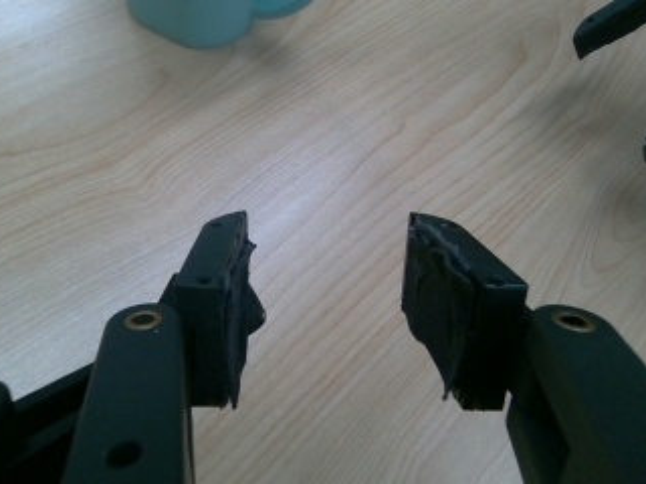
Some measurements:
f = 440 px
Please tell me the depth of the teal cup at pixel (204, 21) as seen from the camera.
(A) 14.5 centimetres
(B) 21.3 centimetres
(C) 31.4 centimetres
(B) 21.3 centimetres
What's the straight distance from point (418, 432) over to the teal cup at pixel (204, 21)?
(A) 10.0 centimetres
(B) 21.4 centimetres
(B) 21.4 centimetres
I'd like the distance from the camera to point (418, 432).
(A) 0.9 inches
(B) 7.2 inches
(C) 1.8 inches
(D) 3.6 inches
(B) 7.2 inches
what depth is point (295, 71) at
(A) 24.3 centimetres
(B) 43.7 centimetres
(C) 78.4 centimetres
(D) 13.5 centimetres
(A) 24.3 centimetres
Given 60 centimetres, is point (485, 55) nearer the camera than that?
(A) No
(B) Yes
(B) Yes
